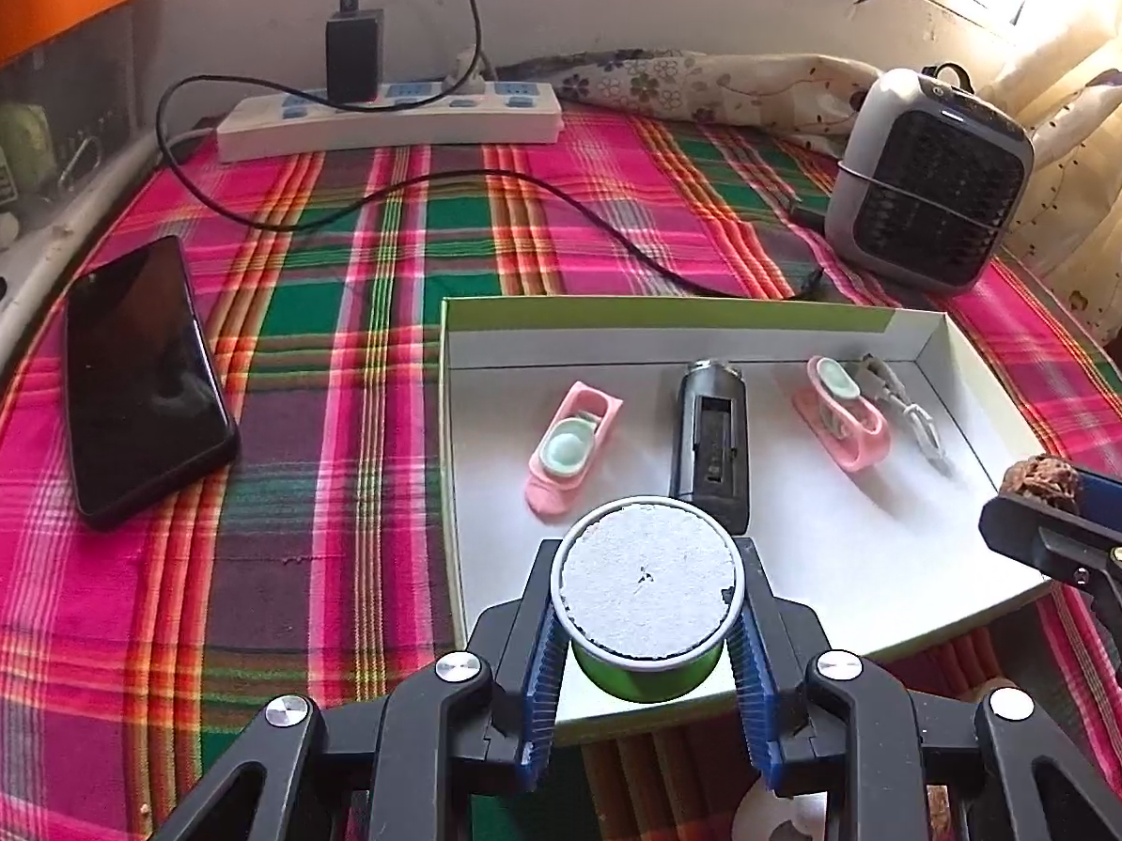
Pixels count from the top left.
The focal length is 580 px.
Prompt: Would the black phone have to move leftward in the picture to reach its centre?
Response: no

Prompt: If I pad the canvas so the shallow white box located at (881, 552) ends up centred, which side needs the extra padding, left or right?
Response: right

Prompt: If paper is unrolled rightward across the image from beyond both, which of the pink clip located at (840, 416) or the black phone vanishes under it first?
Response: the black phone

